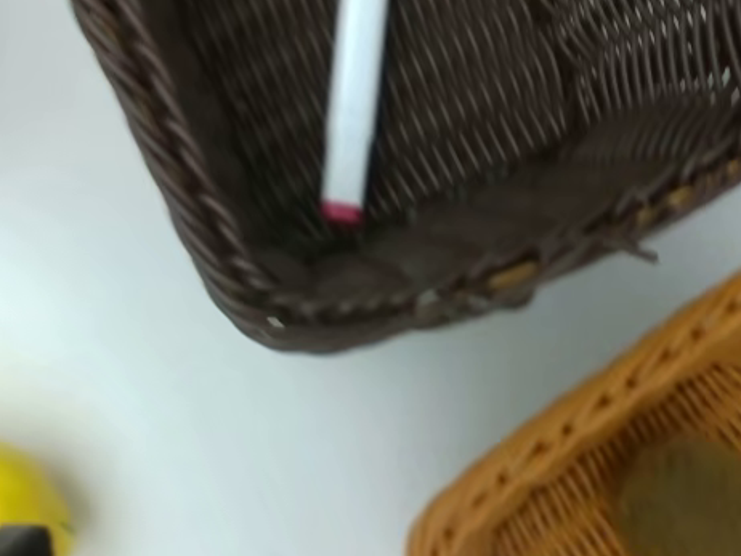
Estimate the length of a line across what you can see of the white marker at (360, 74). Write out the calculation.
True span ≈ 1.7 cm
Opposite edges: (333, 72), (381, 77)
Apparent span = √((381 - 333)² + (77 - 72)²) = 48 px
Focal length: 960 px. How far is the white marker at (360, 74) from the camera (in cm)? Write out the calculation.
Distance from the camera = focal length · true span / apparent span = 960 · 1.7 / 48 = 34.0 cm
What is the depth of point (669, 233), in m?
0.377
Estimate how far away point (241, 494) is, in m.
0.343
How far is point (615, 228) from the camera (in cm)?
26.7
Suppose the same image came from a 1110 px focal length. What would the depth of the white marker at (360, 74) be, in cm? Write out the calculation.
Distance from the camera = focal length · true span / apparent span = 1110 · 1.7 / 48 = 39.3 cm
